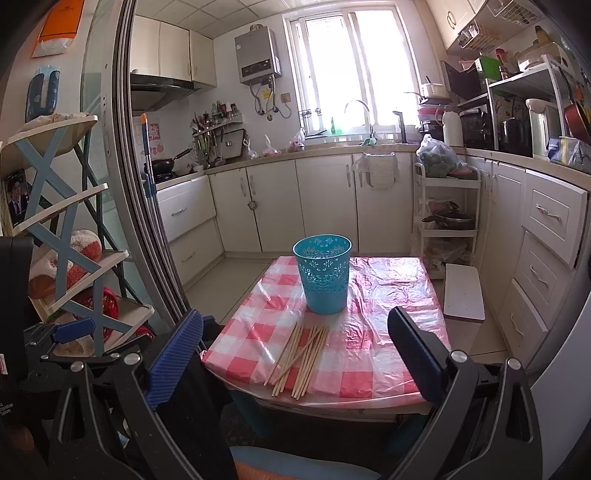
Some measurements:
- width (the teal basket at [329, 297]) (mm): 107
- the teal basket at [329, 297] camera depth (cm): 49.5
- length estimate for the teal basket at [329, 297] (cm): 19.5
